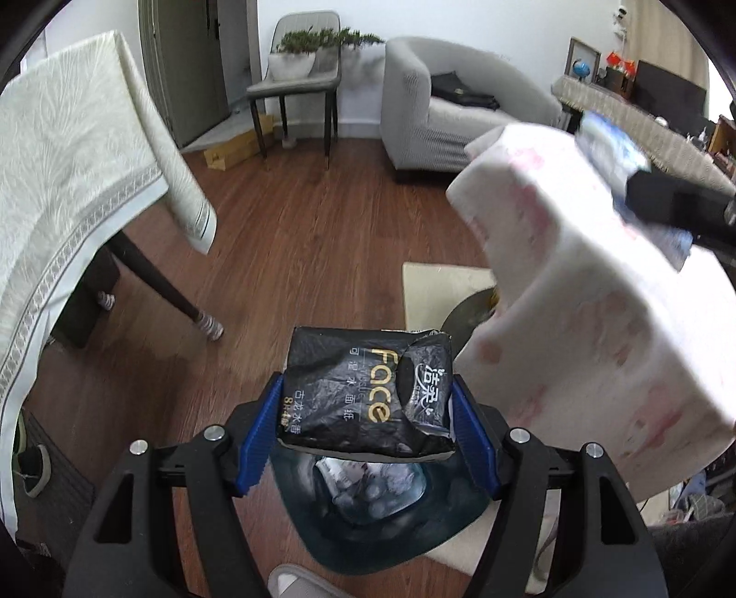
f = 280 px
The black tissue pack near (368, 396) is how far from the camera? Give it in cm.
10.3 centimetres

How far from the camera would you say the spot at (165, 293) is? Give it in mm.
478 millimetres

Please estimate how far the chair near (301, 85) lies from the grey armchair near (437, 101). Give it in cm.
56.0 centimetres

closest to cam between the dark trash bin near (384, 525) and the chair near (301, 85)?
the dark trash bin

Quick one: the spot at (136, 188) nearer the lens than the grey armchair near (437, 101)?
yes

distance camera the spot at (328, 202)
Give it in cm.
102.5 centimetres

